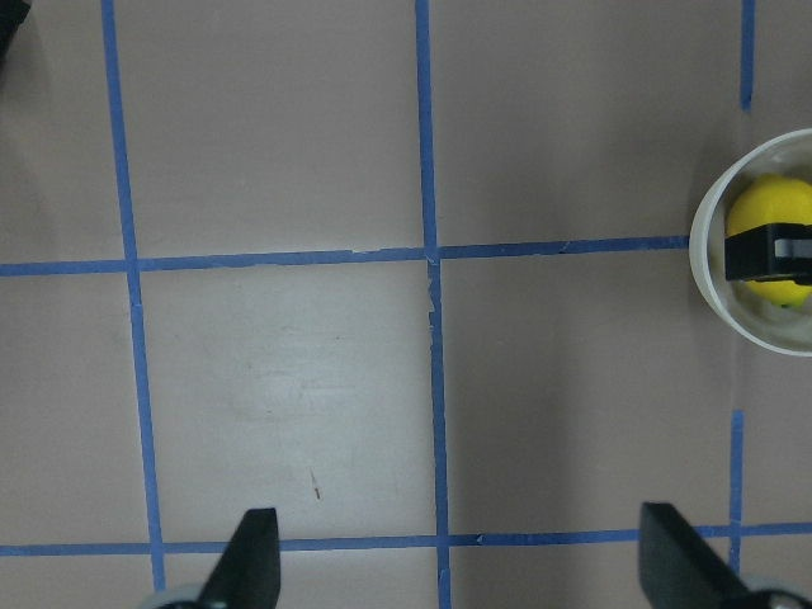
Looking at the wrist feed, should the fingers be moved up or down to point at the bowl near x=730, y=311?

up

In the approach direction, what's the distance between the fingertips and the bowl near x=730, y=311?

approximately 0.275 m

How far apart sideways are the gripper tips and the bowl near x=730, y=311, and in what direction?

right by 0.219 m

